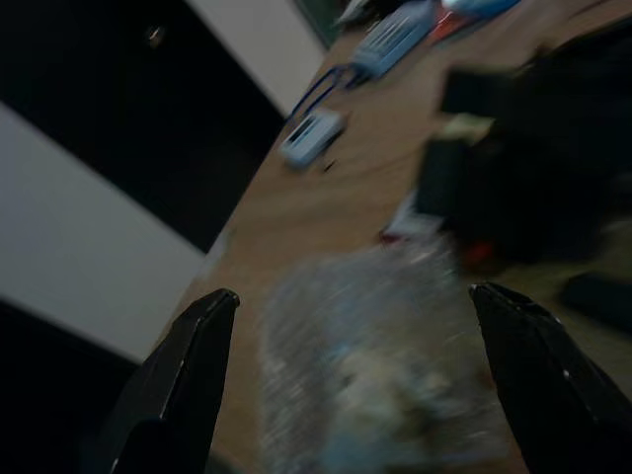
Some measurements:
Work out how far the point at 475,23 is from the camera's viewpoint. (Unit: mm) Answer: 396 mm
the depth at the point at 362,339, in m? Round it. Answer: 0.20 m
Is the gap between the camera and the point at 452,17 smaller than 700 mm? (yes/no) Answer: yes
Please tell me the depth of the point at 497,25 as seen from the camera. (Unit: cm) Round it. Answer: 36 cm
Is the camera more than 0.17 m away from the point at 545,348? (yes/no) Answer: no
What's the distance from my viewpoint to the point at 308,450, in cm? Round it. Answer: 18 cm
